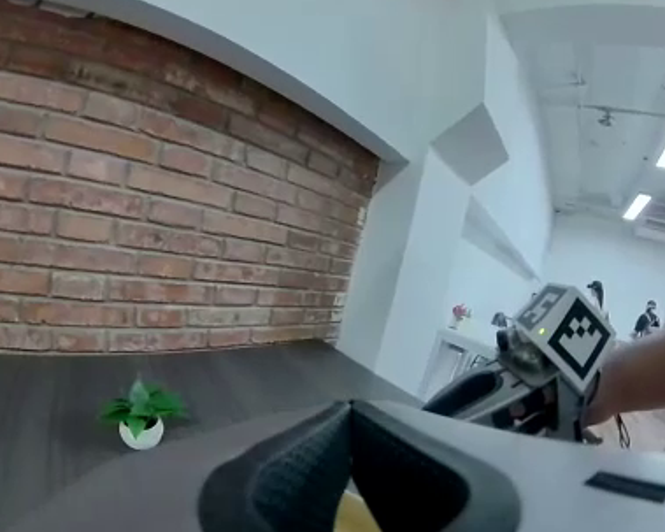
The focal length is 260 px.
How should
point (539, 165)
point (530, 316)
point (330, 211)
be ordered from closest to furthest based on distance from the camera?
1. point (530, 316)
2. point (330, 211)
3. point (539, 165)

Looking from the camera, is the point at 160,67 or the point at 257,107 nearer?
the point at 160,67

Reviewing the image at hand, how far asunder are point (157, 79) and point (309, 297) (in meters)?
0.705

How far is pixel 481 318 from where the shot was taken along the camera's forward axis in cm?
231.5

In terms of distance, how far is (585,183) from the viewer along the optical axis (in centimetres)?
300.6

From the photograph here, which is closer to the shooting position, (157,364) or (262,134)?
(157,364)

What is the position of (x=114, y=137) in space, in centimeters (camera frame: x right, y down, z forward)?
(-43.0, -25.4, 41.3)

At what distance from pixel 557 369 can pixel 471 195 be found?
1178 millimetres

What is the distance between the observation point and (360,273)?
92.1 centimetres

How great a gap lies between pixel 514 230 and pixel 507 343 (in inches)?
85.87

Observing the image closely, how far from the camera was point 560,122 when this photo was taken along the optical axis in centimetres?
211.8

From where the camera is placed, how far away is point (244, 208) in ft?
2.097

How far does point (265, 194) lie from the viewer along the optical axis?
66.8 centimetres

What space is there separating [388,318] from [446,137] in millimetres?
618

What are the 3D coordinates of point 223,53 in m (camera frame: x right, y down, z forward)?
(-0.222, -0.428, 0.432)

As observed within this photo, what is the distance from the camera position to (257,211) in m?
0.663

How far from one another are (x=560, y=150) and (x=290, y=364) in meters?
3.962

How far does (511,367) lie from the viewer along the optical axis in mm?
213

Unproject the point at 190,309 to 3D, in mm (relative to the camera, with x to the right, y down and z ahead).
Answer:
(-343, 105, 594)

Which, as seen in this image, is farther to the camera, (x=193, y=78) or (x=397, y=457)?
(x=193, y=78)

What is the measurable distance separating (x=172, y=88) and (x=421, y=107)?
2.395 ft

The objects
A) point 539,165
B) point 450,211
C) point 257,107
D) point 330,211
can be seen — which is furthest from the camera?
point 539,165

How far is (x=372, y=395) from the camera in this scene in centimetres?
60.3
